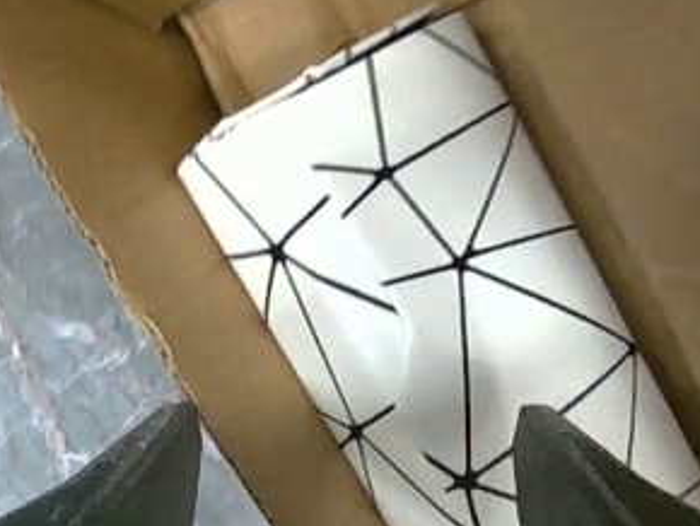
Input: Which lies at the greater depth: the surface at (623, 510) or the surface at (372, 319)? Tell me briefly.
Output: The surface at (372, 319) is further away.
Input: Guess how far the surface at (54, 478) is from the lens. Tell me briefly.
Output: Approximately 0.233 m.
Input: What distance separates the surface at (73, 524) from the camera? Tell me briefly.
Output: Around 0.097 m.
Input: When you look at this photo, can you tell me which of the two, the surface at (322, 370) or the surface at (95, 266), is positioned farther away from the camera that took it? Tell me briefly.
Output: The surface at (95, 266).
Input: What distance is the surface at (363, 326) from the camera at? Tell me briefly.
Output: Approximately 0.183 m.
